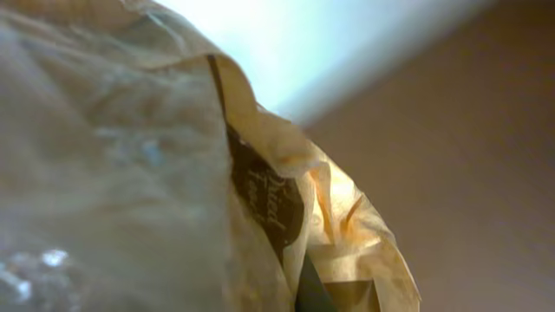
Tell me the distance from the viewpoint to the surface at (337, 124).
Close to 332mm.

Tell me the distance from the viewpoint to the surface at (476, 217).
Close to 256mm.

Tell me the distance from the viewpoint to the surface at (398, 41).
Close to 332mm.

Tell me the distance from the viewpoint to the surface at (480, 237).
Close to 251mm.

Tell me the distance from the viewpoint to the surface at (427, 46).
Close to 317mm.

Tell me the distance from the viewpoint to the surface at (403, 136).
Close to 300mm.

